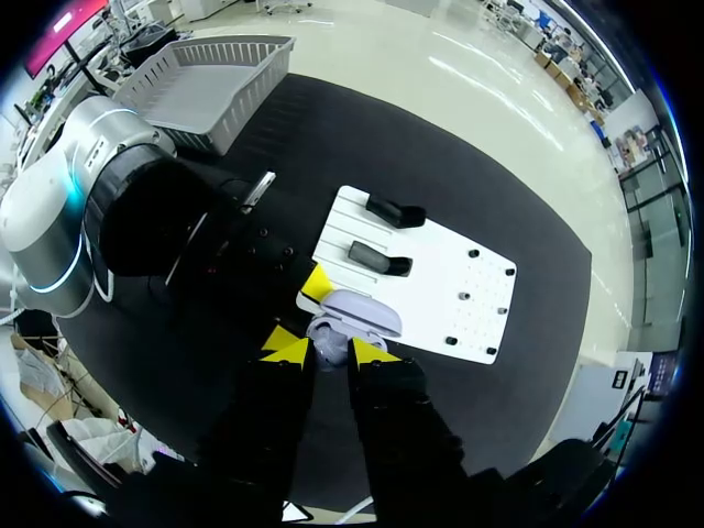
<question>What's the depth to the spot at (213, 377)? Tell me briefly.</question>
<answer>About 22.9 centimetres from the camera.</answer>
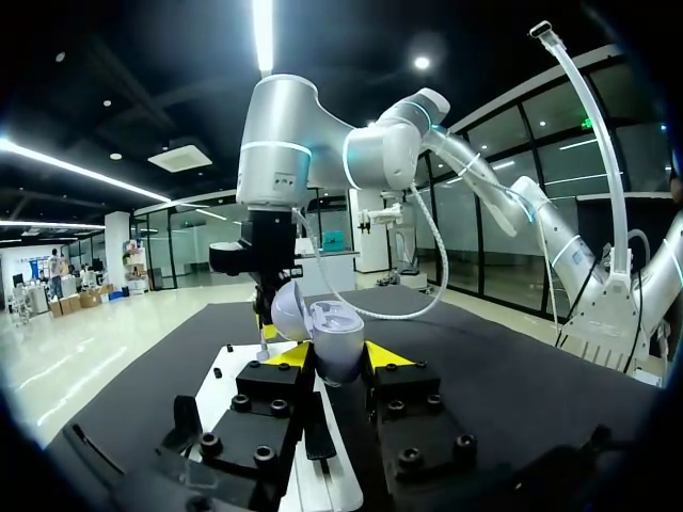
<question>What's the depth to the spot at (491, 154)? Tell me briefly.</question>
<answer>About 201.7 centimetres from the camera.</answer>
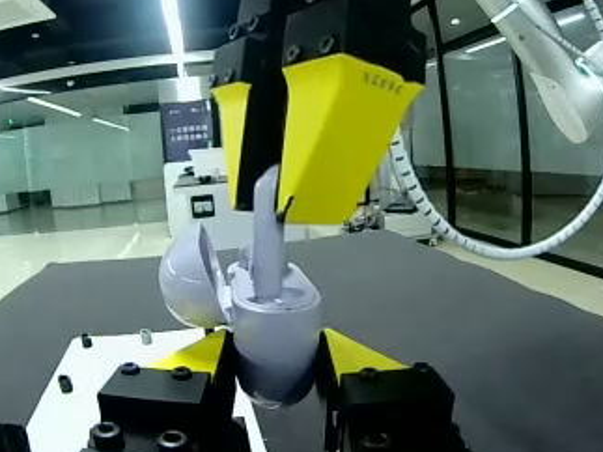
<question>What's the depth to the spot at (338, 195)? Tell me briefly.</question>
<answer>About 9.2 centimetres from the camera.</answer>
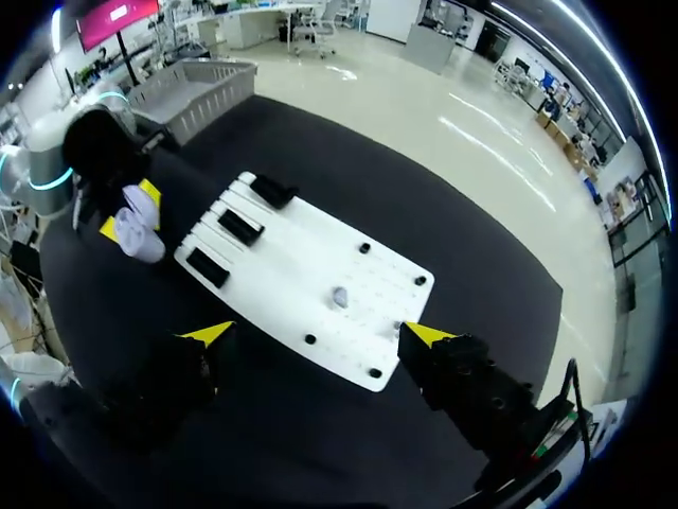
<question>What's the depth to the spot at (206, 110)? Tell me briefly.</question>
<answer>About 31.8 centimetres from the camera.</answer>
